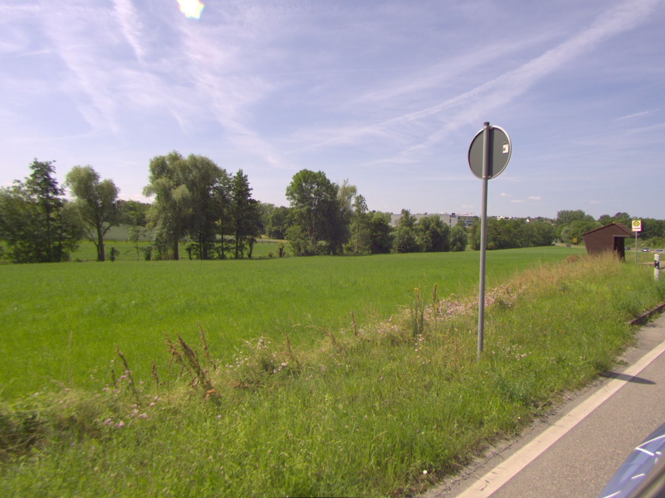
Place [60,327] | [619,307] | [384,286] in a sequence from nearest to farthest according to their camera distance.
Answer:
[619,307] → [60,327] → [384,286]

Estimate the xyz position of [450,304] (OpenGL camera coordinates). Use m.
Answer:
(2.72, -1.25, -9.67)

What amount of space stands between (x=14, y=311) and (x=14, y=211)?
58.9 metres

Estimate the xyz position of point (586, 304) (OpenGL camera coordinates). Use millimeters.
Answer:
(4902, -1029, -8186)

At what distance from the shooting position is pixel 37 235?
2342 inches

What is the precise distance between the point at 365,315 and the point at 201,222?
67.9 meters

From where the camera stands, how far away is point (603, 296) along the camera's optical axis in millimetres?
9180

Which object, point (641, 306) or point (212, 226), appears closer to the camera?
point (641, 306)

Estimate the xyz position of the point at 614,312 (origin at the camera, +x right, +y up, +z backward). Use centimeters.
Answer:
(506, -110, -762)

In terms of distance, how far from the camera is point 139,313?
443 inches

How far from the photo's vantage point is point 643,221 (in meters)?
27.1

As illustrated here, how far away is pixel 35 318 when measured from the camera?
10.4 m

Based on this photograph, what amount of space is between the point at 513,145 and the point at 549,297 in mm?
5796

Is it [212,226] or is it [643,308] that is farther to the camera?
[212,226]

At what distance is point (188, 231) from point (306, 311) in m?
67.9

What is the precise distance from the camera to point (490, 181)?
4.92 m

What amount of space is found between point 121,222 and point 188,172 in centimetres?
1615

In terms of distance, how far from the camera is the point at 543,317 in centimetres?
713

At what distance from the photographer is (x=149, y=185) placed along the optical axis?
70336mm

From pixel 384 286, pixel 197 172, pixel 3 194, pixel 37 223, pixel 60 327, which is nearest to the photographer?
pixel 60 327

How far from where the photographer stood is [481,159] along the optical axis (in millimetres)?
5077

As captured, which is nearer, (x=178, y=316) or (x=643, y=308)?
(x=643, y=308)

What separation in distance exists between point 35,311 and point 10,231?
60866mm
